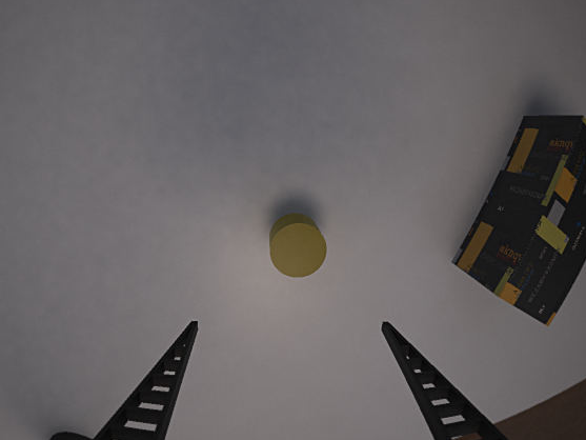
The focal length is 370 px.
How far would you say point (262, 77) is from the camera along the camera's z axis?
220 millimetres

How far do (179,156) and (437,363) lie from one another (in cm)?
26.3

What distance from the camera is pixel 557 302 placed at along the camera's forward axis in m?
0.203

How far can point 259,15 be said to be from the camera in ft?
0.690

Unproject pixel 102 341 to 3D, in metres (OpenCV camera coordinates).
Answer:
(-0.150, 0.099, 0.254)

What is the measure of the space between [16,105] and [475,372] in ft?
1.450

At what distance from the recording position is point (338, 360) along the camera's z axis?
0.272m

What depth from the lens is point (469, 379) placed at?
0.291 metres

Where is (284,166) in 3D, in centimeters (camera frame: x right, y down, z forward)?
(-0.5, -3.4, 23.4)

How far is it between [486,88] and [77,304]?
351 mm

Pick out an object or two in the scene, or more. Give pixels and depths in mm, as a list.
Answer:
- cap (297, 245): 218 mm
- box (542, 214): 188 mm

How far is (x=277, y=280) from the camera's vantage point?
0.252 metres

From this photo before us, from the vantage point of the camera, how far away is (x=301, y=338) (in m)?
0.264

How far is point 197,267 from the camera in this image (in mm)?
245

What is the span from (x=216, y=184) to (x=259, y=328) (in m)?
0.109
